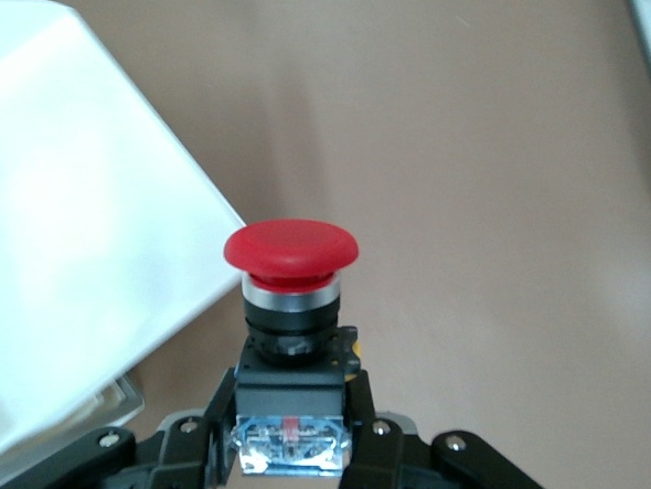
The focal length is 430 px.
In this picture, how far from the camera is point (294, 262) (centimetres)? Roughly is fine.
About 12 centimeters
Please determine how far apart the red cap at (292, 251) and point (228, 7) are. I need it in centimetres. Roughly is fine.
About 46 centimeters
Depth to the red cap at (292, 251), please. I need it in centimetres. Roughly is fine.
About 12 centimeters
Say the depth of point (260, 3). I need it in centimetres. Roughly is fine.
About 48 centimeters
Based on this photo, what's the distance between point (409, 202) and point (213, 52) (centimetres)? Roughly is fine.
About 27 centimeters
